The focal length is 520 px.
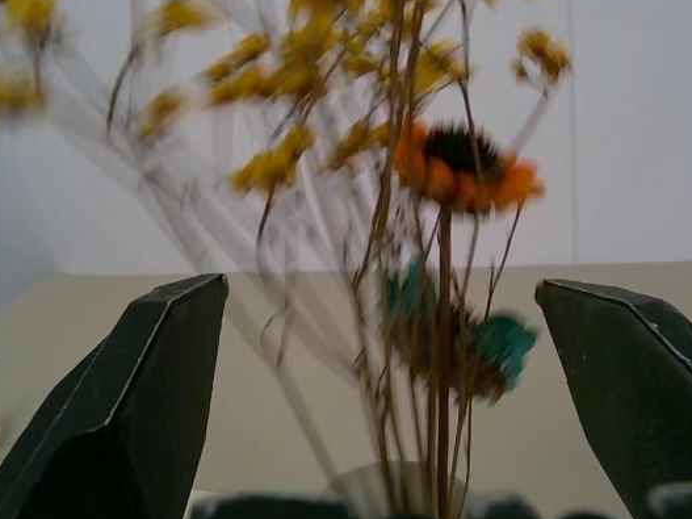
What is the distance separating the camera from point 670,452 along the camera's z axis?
70 millimetres

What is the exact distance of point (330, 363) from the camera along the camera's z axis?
487mm

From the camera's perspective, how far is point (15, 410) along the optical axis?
0.476 m

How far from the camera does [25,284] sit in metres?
0.875

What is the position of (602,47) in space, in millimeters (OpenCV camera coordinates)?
(265, -219, 529)

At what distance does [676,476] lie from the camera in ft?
0.226

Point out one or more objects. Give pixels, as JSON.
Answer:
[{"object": "blossoms", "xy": [439, 176]}]

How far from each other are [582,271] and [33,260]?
828 millimetres

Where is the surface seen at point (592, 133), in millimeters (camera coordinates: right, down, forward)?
(268, -137, 560)

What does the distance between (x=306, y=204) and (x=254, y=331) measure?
0.189m

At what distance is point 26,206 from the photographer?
81.7cm

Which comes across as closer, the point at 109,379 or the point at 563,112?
the point at 109,379

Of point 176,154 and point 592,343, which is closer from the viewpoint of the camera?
point 592,343

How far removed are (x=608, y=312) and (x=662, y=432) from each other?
0.063ft

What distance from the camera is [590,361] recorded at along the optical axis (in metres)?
0.089

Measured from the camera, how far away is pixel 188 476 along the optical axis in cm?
8.1

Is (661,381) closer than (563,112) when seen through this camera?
Yes
